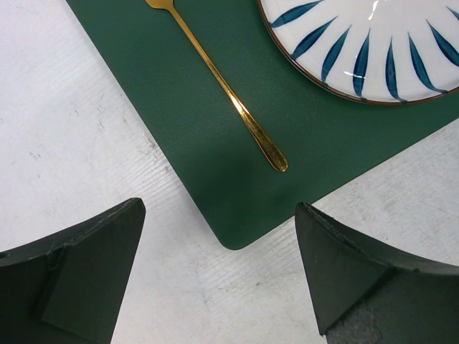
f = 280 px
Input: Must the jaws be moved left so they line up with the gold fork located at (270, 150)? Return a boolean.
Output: False
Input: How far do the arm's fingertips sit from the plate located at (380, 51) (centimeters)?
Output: 17.0 centimeters
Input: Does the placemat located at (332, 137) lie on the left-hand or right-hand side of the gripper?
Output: Right
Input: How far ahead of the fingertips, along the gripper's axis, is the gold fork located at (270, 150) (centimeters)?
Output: 7.5 centimeters
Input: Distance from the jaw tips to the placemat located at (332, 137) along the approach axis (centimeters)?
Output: 8.3 centimeters
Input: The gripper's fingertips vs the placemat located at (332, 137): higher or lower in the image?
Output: Lower
